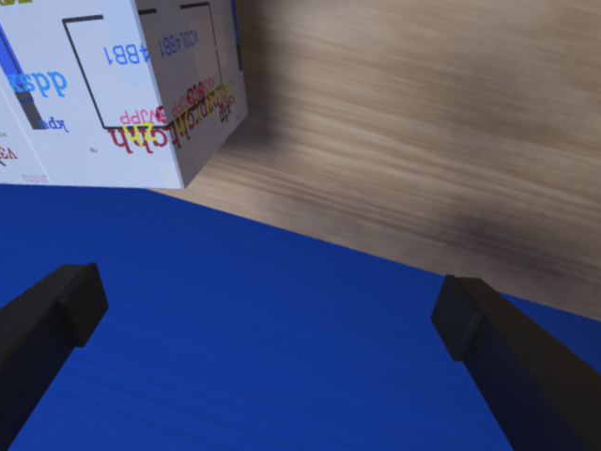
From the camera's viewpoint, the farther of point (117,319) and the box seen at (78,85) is point (117,319).
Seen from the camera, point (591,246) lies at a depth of 0.205m.
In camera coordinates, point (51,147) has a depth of 0.107m.
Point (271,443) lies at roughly 0.356m from the camera.
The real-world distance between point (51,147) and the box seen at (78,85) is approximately 0.029m.
